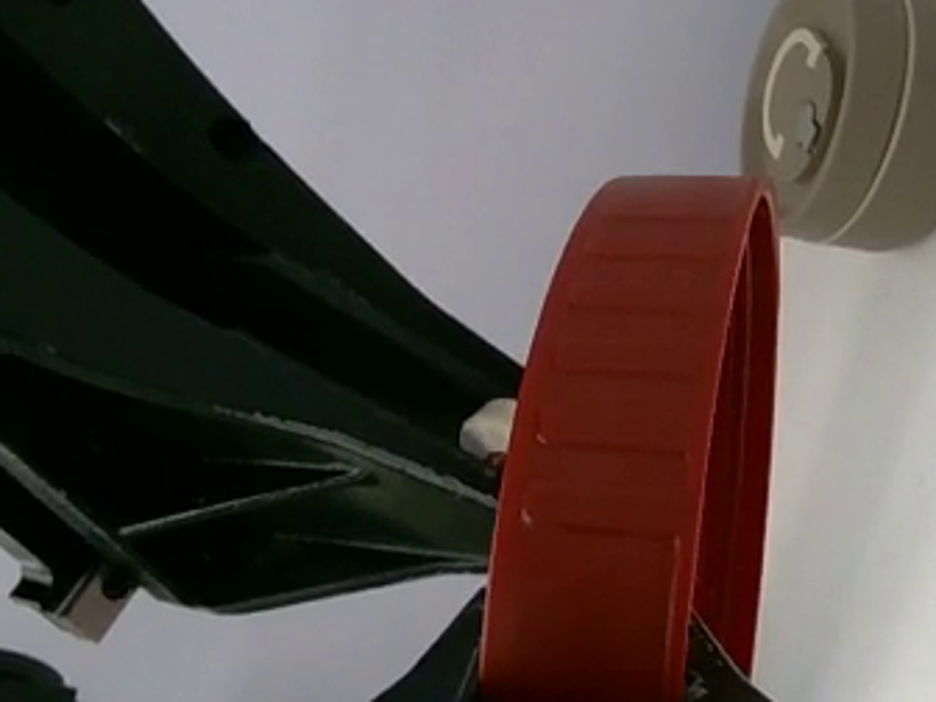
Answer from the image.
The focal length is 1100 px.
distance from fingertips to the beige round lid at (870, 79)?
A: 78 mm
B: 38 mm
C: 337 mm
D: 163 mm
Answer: C
